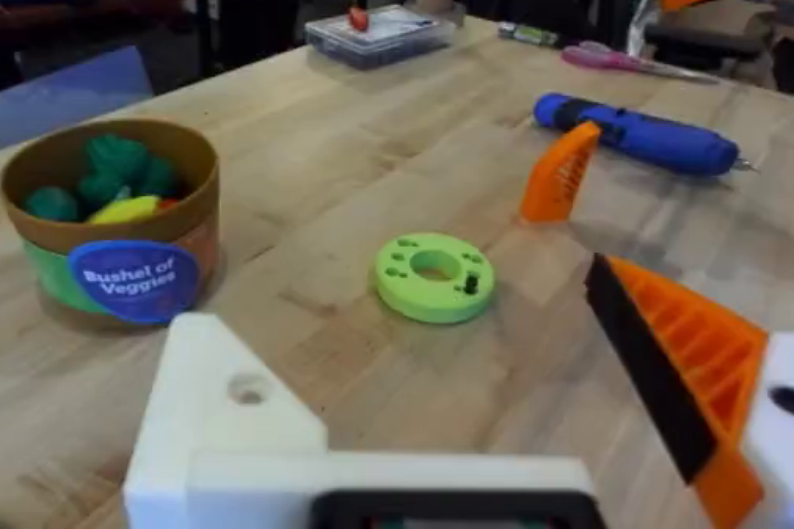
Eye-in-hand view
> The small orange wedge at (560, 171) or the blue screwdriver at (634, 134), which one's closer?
The small orange wedge.
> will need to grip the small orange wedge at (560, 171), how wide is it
1.7 inches.
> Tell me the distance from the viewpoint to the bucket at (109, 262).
13.2 inches.
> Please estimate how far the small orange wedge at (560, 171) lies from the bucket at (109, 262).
14.4 inches.
